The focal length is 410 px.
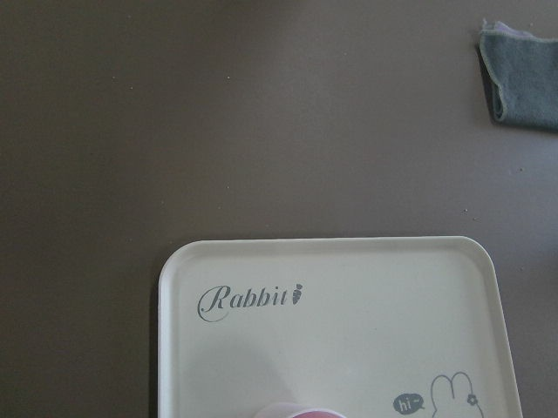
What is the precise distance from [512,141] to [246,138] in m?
0.302

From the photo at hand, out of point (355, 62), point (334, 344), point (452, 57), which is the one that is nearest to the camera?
point (334, 344)

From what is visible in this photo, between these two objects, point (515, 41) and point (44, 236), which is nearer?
point (44, 236)

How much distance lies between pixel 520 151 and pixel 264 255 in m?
0.319

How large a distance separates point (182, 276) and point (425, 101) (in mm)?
309

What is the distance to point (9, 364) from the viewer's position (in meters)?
0.277

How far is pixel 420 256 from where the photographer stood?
15.02 inches

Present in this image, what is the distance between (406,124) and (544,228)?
187mm

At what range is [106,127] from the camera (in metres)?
0.338

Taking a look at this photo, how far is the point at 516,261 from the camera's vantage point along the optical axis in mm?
411

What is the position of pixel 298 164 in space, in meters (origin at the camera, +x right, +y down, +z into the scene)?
(0.018, -0.044, 0.376)

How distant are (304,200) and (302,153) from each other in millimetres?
46

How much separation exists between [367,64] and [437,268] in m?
0.220

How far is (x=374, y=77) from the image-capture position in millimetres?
425

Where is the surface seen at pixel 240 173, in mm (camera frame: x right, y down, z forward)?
(-35, -33, 358)

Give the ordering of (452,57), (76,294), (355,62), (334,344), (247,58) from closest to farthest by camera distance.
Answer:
(76,294), (334,344), (247,58), (355,62), (452,57)

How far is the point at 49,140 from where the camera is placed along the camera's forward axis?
1.059ft

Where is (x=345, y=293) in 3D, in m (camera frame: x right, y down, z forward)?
(0.058, 0.072, 0.353)

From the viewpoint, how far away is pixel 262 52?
1.301ft

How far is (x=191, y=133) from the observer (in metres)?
0.356

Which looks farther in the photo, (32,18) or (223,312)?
(32,18)

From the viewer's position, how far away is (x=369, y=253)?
36.8cm

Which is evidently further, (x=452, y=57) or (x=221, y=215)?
(x=452, y=57)
